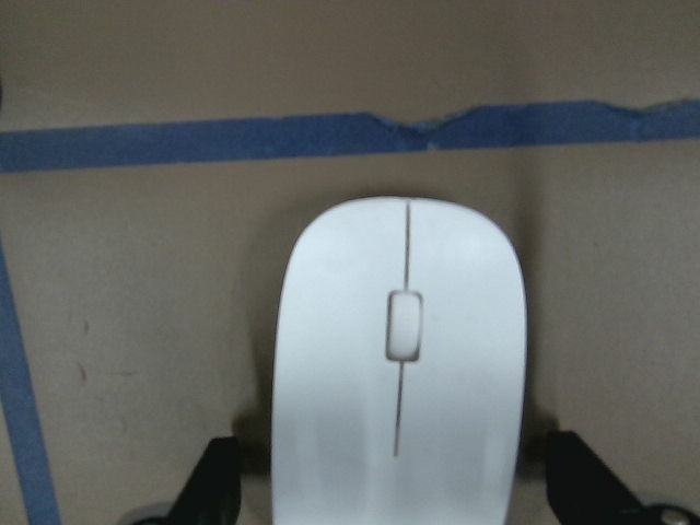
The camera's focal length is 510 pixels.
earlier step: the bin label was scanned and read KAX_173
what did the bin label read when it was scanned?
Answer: the bin label read KAX_173.
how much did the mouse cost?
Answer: i can't tell its price from a photo.
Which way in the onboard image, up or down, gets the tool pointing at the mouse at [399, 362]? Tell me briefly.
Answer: The answer is up.
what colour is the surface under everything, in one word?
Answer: brown
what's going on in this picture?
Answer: a white computer mouse sits on a brownish surface marked with blue tape, with dark gripper fingers on either side of it near the bottom.
